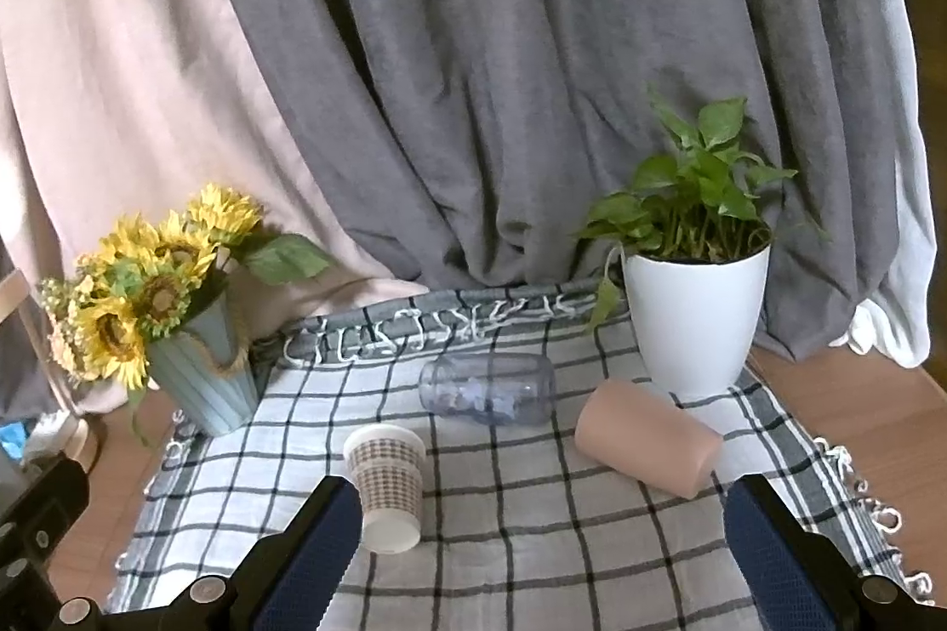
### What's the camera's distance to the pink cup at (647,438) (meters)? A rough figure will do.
0.40

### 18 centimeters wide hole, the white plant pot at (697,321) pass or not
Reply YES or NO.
YES

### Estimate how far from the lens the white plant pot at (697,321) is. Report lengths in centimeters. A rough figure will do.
45

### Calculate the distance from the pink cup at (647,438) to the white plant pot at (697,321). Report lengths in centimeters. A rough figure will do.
12

